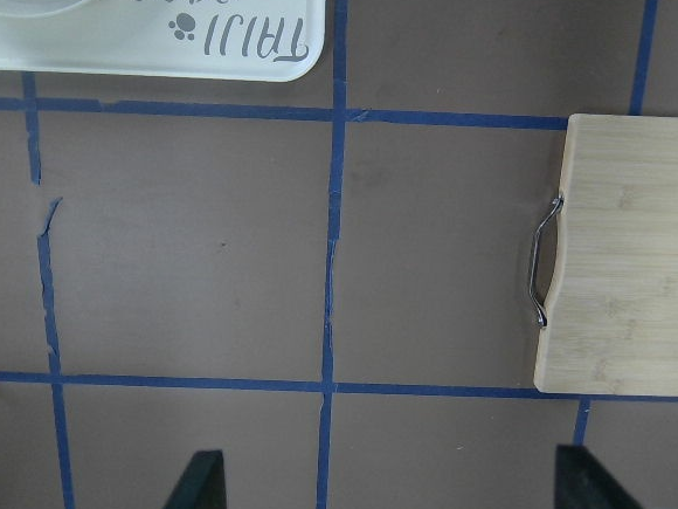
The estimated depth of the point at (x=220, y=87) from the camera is 43.0 centimetres.
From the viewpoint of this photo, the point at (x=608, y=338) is 46.2 centimetres away.
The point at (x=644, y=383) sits 47.1 centimetres from the camera.
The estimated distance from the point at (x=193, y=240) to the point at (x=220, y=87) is 12.7 centimetres.
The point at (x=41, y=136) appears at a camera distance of 43.9 centimetres.
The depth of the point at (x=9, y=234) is 45.5 centimetres.
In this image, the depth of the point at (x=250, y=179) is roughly 44.8 centimetres.
